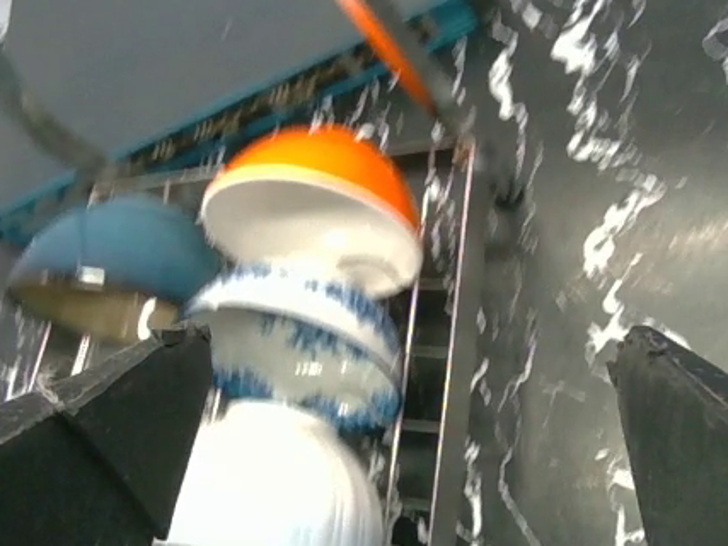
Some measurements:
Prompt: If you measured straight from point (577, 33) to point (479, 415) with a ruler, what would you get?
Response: 10.3 inches.

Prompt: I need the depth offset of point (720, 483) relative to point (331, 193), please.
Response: -10.7 inches.

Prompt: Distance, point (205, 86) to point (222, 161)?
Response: 2.4 inches.

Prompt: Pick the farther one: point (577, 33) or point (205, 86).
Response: Point (205, 86).

